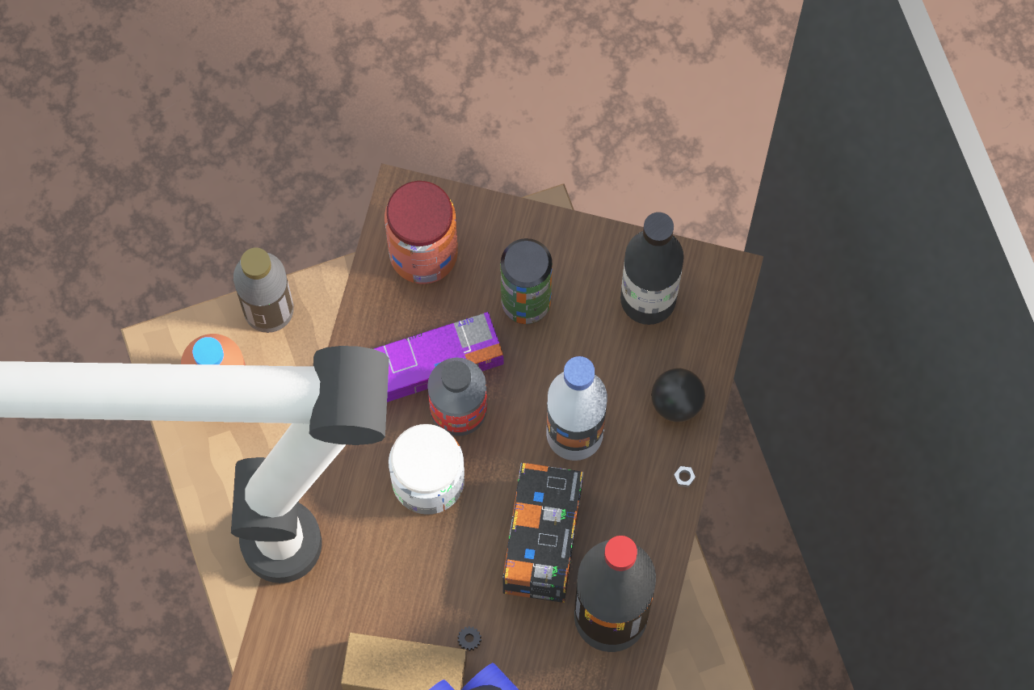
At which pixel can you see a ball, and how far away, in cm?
(678,395), 291.9 cm

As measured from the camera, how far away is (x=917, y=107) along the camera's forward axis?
252.5cm

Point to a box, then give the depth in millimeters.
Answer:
(542,532), 2854 millimeters

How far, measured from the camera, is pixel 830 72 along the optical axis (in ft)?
9.182

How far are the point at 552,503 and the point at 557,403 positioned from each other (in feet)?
0.378

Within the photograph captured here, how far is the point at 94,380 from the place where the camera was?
2392 mm

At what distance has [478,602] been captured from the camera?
2.912 meters

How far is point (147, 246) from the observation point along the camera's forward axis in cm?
399.7

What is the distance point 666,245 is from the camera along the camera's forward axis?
280.7 centimetres

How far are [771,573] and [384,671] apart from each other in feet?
3.675

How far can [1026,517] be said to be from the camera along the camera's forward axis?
2621 millimetres

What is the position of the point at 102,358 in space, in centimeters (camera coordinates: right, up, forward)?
(-58.1, -1.9, 394.8)

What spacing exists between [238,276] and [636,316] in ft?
1.396

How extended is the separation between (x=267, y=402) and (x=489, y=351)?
617mm

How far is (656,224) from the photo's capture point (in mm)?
2788

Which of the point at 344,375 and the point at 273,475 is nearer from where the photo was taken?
the point at 344,375

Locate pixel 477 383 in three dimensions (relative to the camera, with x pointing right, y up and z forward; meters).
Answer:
(-0.041, -0.039, 2.876)

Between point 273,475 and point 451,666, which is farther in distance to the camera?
point 451,666

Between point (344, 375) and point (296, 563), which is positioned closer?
point (344, 375)
